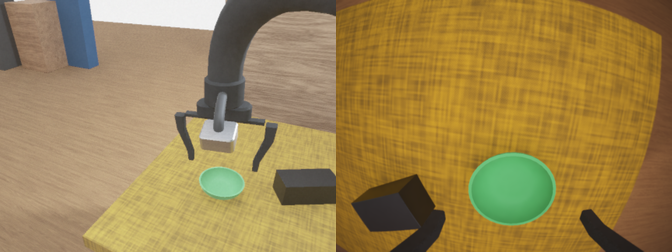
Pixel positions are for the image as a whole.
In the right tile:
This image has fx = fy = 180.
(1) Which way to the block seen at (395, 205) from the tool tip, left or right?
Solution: left
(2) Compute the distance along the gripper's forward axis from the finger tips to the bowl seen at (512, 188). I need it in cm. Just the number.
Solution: 6.4
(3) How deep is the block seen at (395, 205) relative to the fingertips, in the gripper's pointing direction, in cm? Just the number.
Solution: 3.0
